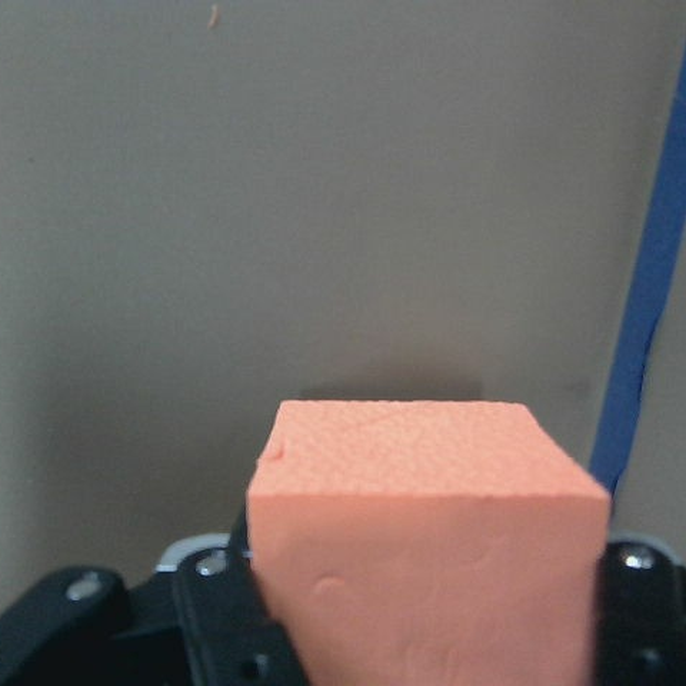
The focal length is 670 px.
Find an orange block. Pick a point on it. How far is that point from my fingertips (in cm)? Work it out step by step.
Where the fingertips would meet: pixel (404, 503), depth ~ 15.9 cm
Orange block: pixel (428, 535), depth ~ 10.4 cm
Ahead = object depth - fingertip depth = 10.4 - 15.9 = -5.5 cm
Right of the fingertips ~ 0.0 cm
Down from the fingertips ~ -0.8 cm
Distance = sqrt(ahead**2 + right**2 + down**2) = sqrt((-5.5)**2 + 0.0**2 + (-0.8)**2) = 5.6 cm
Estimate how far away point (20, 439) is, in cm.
16.8
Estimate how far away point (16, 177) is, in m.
0.157
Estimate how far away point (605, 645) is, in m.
0.082
